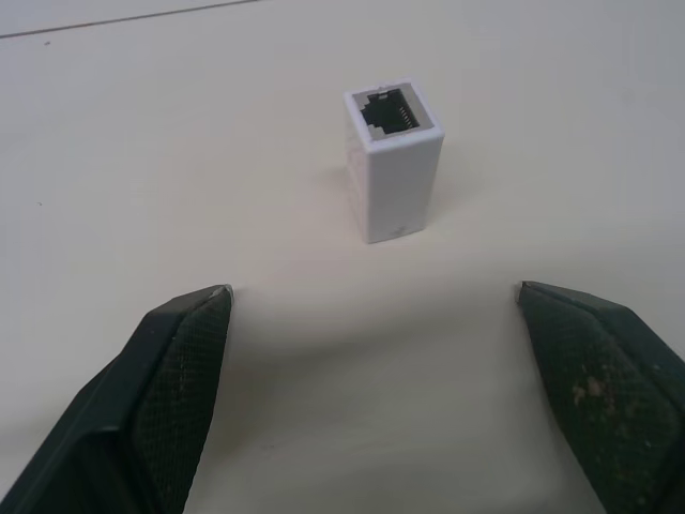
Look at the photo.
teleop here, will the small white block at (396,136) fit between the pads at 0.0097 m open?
no

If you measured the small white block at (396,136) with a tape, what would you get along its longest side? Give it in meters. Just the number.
0.036

